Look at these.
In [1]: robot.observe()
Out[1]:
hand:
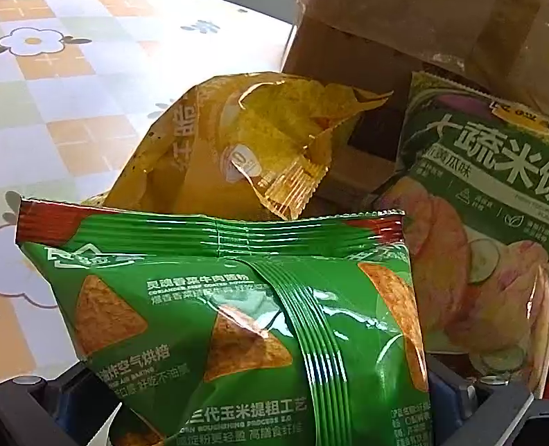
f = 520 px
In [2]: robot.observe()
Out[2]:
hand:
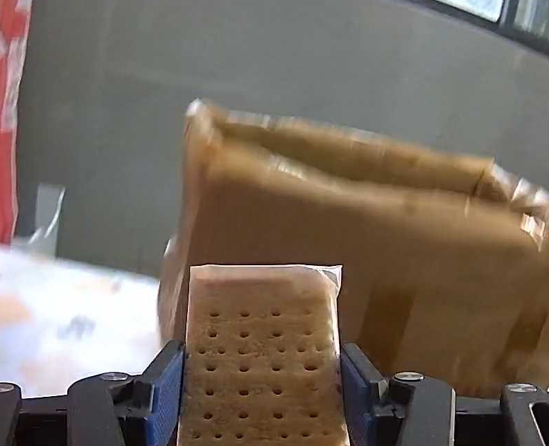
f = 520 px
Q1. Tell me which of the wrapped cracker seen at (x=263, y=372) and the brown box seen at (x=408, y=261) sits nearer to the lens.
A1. The wrapped cracker.

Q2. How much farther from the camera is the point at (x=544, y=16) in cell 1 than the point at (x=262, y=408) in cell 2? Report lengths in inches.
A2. 6.4in.

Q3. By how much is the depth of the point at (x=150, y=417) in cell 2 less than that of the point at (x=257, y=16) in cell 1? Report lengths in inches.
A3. 18.6in.

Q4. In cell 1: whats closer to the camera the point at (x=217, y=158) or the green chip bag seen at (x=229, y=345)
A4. The green chip bag seen at (x=229, y=345).

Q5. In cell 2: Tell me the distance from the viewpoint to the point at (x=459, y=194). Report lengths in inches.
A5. 19.3in.

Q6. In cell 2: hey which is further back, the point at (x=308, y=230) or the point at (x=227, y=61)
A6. The point at (x=227, y=61).

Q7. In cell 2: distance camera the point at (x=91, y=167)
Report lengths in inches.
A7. 58.2in.

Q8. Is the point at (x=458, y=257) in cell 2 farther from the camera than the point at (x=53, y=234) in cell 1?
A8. Yes.

